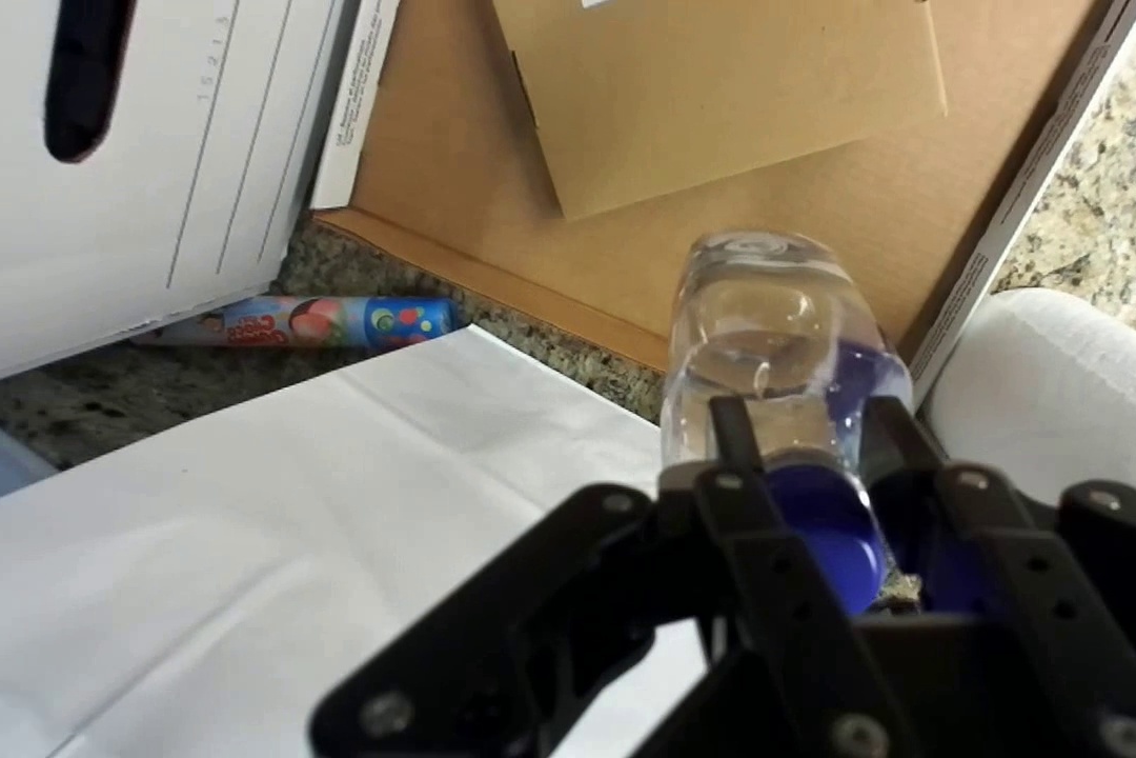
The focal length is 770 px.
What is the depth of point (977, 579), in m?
0.103
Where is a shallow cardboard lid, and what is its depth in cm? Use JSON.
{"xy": [689, 91], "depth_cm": 43.7}
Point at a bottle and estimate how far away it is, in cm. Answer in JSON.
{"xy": [777, 338], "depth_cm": 19.8}
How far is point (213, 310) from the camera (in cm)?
47.8
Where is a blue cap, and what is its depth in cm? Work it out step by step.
Position in the image: (815, 496)
Endpoints: (792, 464), (879, 591)
Span in the image = √((879 - 792)² + (591 - 464)²) = 154 px
Actual span ≈ 2.9 cm
Depth = focal length · actual span / span in the image = 770 · 2.9 / 154 = 14.5 cm
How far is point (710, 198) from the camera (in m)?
0.495
